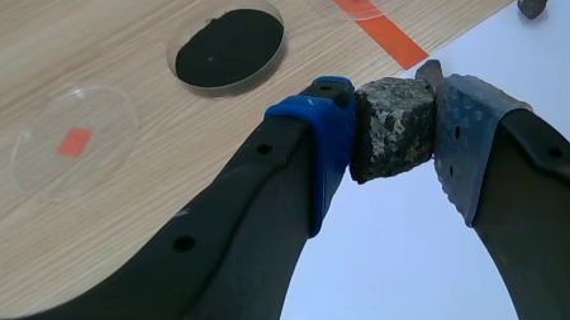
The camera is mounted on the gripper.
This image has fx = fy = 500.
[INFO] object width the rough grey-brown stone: 2.3 cm
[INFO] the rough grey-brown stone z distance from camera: 13.8 cm
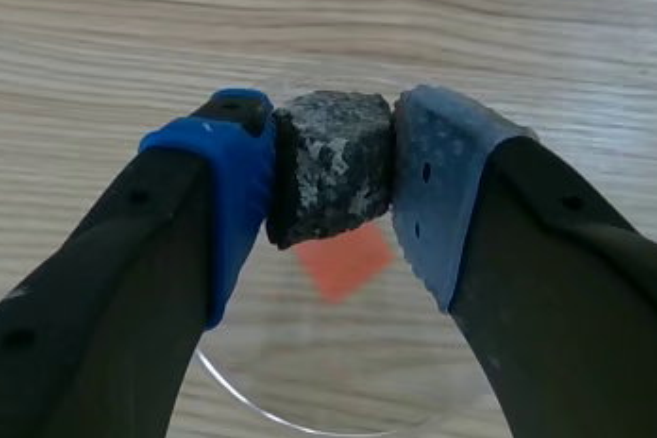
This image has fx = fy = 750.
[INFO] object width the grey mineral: 2.3 cm
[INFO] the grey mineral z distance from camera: 13.8 cm
